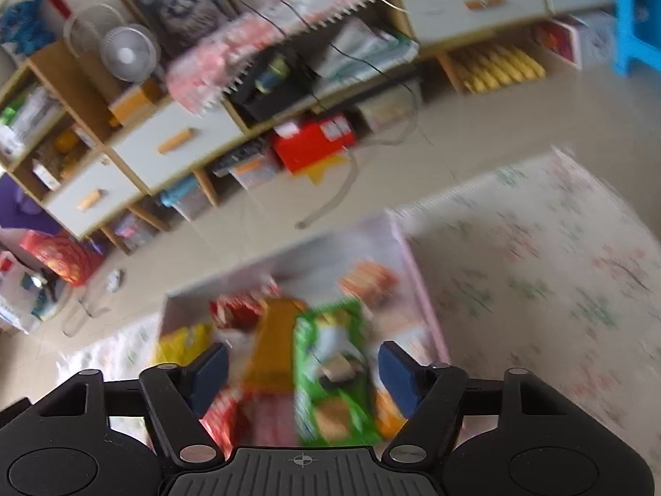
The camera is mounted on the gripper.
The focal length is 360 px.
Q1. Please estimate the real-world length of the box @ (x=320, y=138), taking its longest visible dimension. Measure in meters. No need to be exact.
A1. Roughly 0.22 meters.

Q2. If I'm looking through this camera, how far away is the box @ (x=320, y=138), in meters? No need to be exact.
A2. Somewhere near 0.97 meters.

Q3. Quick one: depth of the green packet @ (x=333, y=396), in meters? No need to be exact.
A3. Looks like 0.22 meters.

